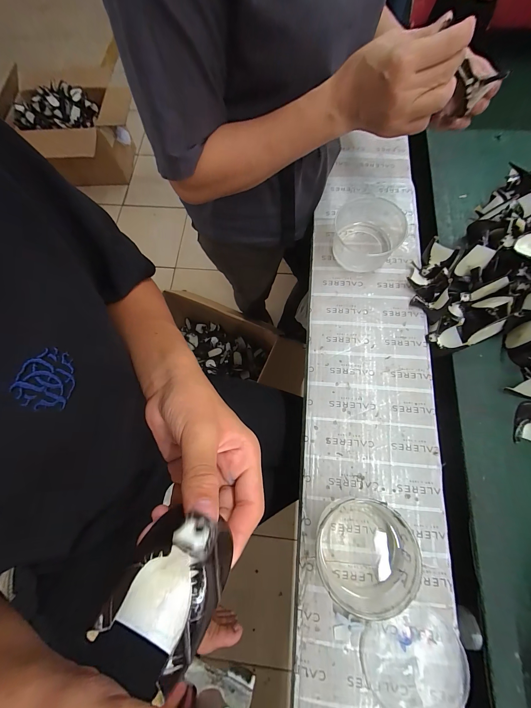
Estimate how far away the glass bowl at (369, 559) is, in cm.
34.8
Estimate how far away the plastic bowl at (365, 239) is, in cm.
49.1
